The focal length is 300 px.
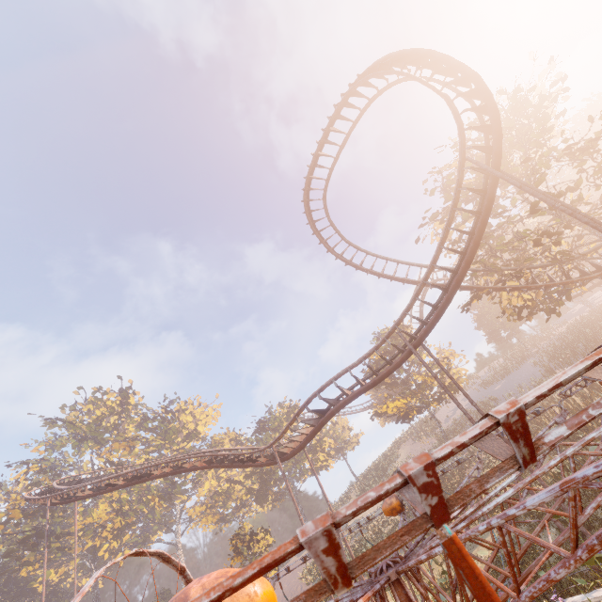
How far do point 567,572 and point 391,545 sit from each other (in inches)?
79.4

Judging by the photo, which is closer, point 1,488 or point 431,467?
point 431,467

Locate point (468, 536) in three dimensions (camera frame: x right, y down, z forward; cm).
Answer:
(142, 200, 255)

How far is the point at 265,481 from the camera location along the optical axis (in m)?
42.2

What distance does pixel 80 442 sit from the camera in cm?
5212

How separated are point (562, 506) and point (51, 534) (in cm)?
5602

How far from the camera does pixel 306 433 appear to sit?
16703 millimetres

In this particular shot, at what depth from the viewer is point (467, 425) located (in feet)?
138

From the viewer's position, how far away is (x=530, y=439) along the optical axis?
0.84 meters

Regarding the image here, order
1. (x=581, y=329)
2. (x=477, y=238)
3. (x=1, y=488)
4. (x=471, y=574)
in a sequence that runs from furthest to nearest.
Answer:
(x=1, y=488)
(x=581, y=329)
(x=477, y=238)
(x=471, y=574)

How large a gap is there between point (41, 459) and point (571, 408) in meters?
74.5

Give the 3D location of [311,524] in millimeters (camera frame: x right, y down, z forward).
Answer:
(27, 550, 742)

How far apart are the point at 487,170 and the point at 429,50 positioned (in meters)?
6.77

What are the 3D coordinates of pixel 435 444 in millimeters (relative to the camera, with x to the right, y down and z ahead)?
(18680, 19852, 41656)

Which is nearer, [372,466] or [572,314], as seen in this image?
[372,466]

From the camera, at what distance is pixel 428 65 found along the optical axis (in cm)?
1353

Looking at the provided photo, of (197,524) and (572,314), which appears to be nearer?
(197,524)

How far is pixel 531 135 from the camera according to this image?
18109 millimetres

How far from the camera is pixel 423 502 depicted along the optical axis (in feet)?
2.55

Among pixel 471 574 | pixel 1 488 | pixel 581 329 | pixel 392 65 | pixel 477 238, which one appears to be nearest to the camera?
pixel 471 574

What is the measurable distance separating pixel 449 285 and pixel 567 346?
3503 cm

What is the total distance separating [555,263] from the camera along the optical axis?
745 inches

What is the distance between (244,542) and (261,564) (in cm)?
3759
